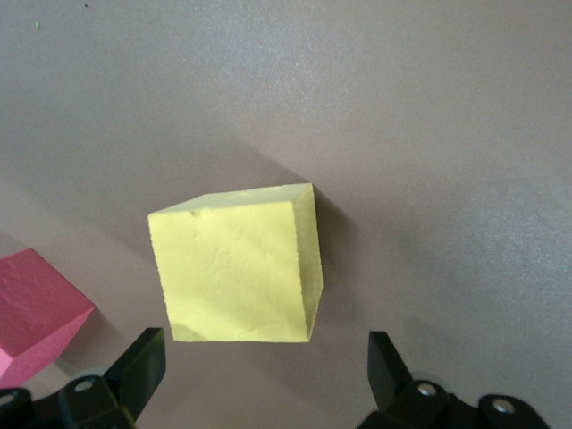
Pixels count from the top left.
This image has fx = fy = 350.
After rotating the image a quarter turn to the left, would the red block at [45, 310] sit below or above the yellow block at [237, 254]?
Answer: Below.
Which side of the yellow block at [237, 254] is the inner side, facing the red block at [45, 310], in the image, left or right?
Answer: Left.
